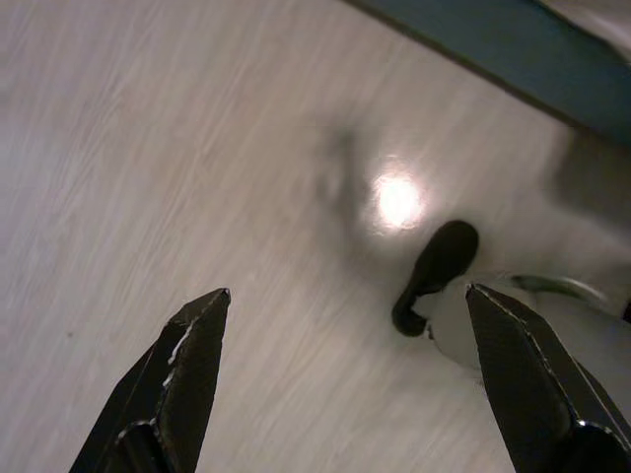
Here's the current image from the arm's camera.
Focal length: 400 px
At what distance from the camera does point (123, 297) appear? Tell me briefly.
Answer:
Somewhere near 63.0 centimeters.
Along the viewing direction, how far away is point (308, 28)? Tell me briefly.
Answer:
Roughly 58.1 centimeters from the viewpoint.
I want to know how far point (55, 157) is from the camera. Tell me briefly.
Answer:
Around 62.2 centimeters.
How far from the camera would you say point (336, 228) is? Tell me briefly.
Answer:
59.9 centimeters from the camera.
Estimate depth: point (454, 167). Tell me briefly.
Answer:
Somewhere near 56.4 centimeters.
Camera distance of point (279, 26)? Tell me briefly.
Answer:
58.7 centimeters or so.
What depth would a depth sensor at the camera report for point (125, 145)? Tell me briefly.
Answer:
Depth: 60.8 centimeters.
